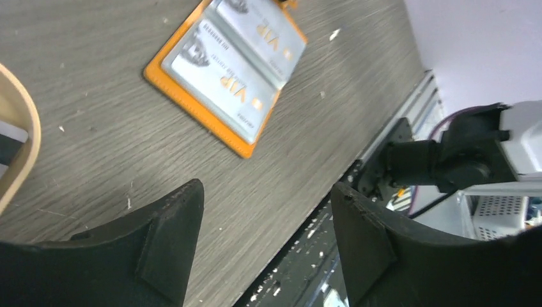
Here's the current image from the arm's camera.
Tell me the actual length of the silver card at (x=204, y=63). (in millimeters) Looks like 92 millimeters.
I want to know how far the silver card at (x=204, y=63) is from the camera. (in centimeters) Close to 20.9 centimeters.
